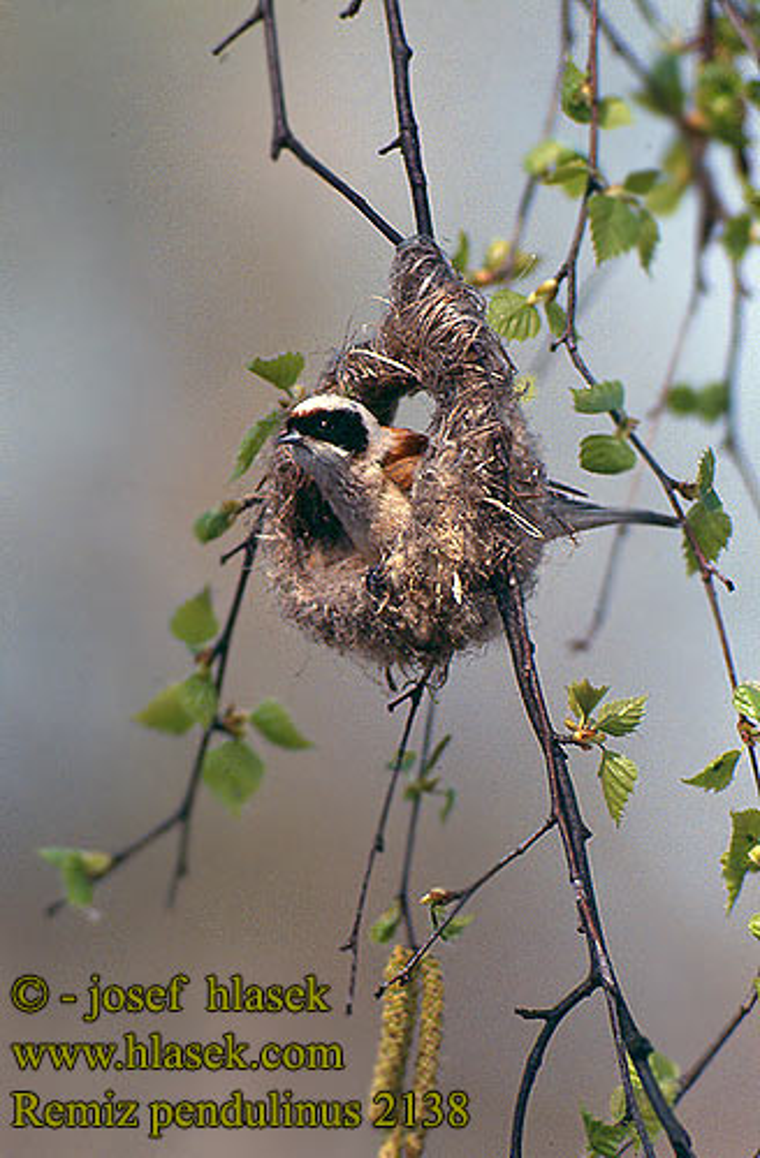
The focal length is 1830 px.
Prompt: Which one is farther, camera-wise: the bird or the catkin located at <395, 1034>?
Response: The bird

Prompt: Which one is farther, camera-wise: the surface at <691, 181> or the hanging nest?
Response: The hanging nest

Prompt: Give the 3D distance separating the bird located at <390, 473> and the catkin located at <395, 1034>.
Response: Approx. 15.5 cm

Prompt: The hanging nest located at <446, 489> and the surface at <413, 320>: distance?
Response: Approx. 4.9 cm

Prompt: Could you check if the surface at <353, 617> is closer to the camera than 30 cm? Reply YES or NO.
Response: NO

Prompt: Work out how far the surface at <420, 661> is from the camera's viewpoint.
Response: Approx. 48.0 cm

